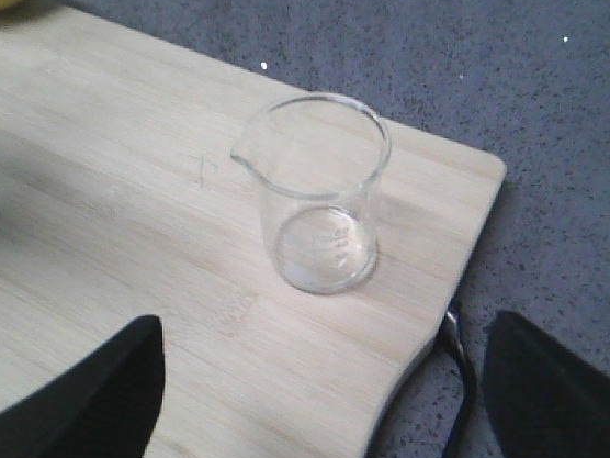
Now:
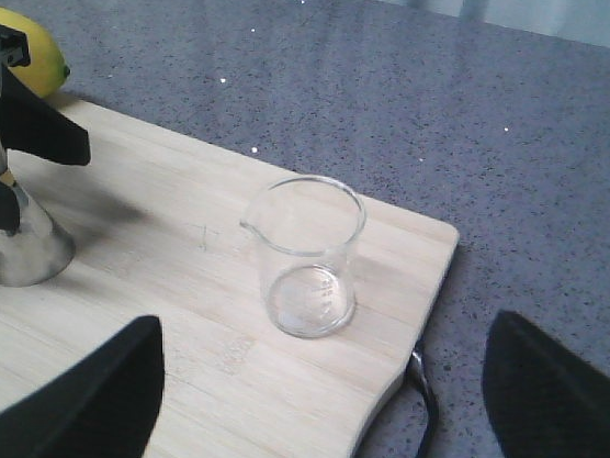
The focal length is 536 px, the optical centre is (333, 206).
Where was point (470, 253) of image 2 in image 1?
[517, 190]
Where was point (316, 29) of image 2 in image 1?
out of view
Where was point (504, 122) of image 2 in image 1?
[562, 30]
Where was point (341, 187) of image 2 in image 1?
[360, 108]
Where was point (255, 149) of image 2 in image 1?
[264, 65]
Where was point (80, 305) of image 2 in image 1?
[56, 250]
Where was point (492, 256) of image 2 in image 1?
[544, 194]
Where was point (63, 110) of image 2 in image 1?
[43, 18]
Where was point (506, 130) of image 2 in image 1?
[565, 40]
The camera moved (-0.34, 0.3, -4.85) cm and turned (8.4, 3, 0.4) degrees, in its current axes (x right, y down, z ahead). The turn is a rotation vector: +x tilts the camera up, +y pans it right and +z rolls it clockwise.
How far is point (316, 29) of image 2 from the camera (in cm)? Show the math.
Match in image 1: out of view, so can't triangulate
Depth by eye ≈ 54.0 cm
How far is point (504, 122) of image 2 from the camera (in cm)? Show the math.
Match in image 1: (562, 30)
Lens distortion: small
With the camera's turn undone = (562, 30) rotated by (-8.4, -3, -0.4) degrees = (521, 115)
Disparity in x = 521 - 504 = 17 px
Pixels from centre = 521 - 333 = 188 px
Depth = (focal length * move right - pixels from centre * move ahead) / disparity = (536 * (-0.34) - 188 * (-4.85)) / 17 = (-182.24 - (-911.8)) / 17 = 729.56 / 17 = 42.9 cm
